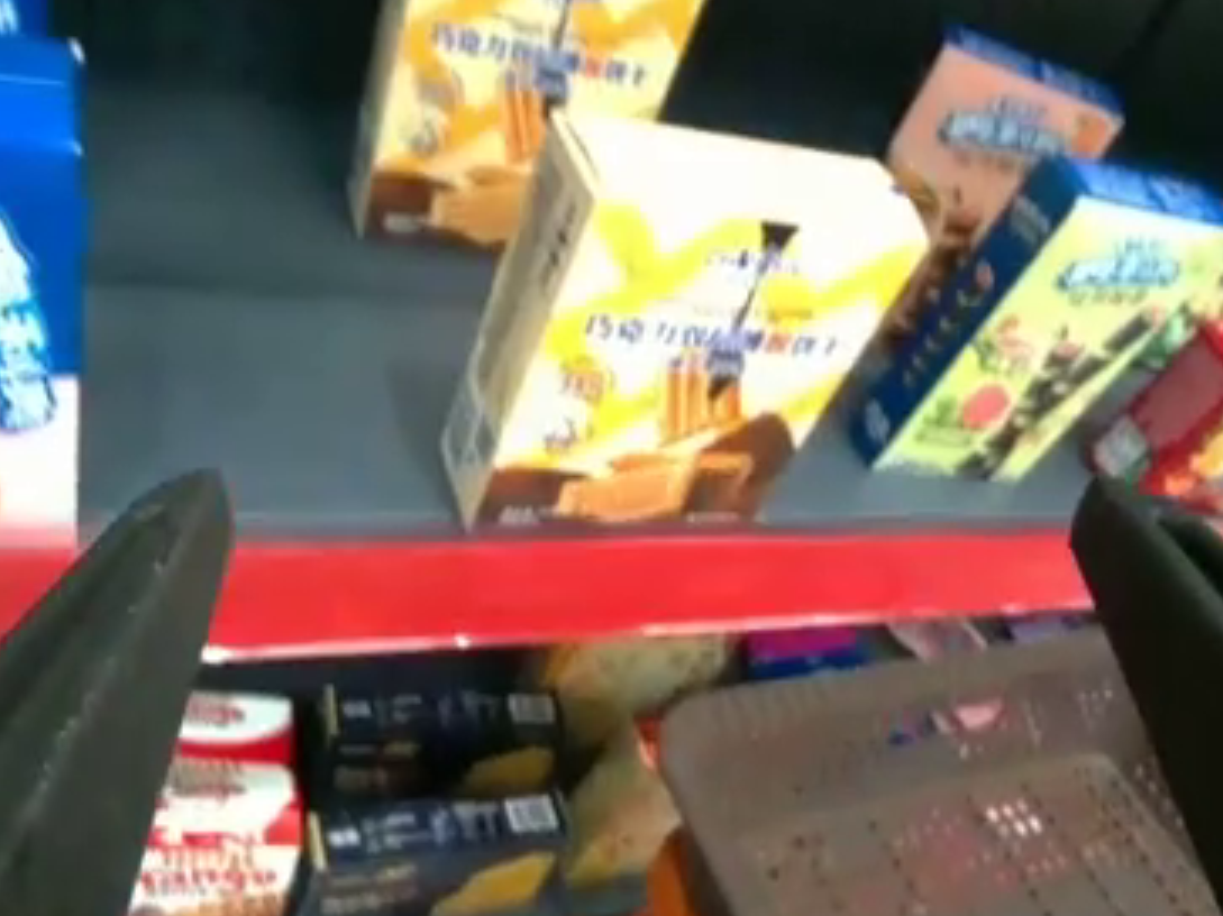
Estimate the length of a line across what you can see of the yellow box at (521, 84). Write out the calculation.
Real size ≈ 12.1 cm
Edges: (372, 67), (660, 100)
Apparent size = √((660 − 372)² + (100 − 67)²) = 290 px
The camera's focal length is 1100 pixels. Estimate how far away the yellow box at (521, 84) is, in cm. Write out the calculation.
Distance from the camera = focal length × real size ÷ apparent size = 1100 × 12.1 ÷ 290 = 45.9 cm
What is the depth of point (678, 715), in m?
0.45
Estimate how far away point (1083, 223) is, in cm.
39.0
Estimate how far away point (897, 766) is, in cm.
52.6
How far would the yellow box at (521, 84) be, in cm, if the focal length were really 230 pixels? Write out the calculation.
Distance from the camera = focal length × real size ÷ apparent size = 230 × 12.1 ÷ 290 = 9.6 cm
